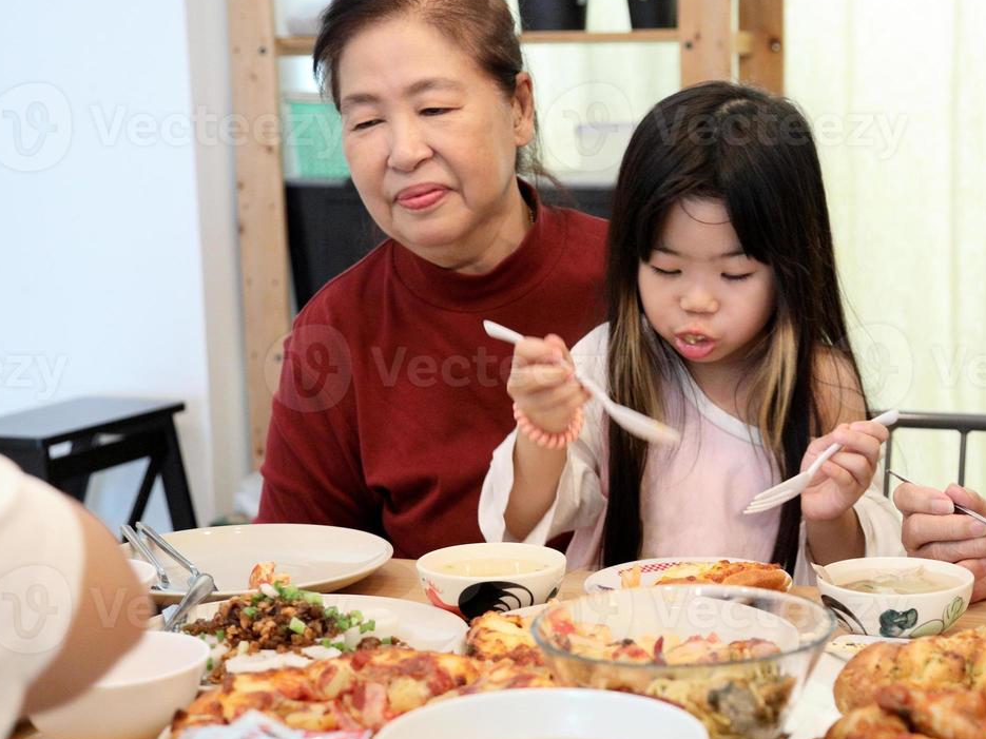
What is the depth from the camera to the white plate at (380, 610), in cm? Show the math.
Edge pixels: (206, 638), (466, 622)
Real size across the view ≈ 24.2 cm
Apparent size = √((466 - 206)² + (638 - 622)²) = 260 px
Focal length ≈ 1410 px
Distance from the camera = focal length · real size / apparent size = 1410 · 24.2 / 260 = 131.2 cm
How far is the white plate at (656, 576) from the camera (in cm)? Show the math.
Edge pixels: (582, 585), (751, 561)
Real size across the view ≈ 16.5 cm
Apparent size = √((751 - 582)² + (585 - 561)²) = 171 px
Distance from the camera = focal length · real size / apparent size = 1410 · 16.5 / 171 = 136.1 cm
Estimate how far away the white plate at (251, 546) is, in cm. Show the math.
Edge pixels: (162, 566), (392, 549)
Real size across the view ≈ 26.6 cm
Apparent size = √((392 - 162)² + (566 - 549)²) = 231 px
Distance from the camera = focal length · real size / apparent size = 1410 · 26.6 / 231 = 162.4 cm
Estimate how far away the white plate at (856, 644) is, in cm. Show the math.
Edge pixels: (824, 650), (903, 641)
Real size across the view ≈ 6.7 cm
Apparent size = √((903 - 824)² + (650 - 641)²) = 80 px
Distance from the camera = focal length · real size / apparent size = 1410 · 6.7 / 80 = 118.1 cm
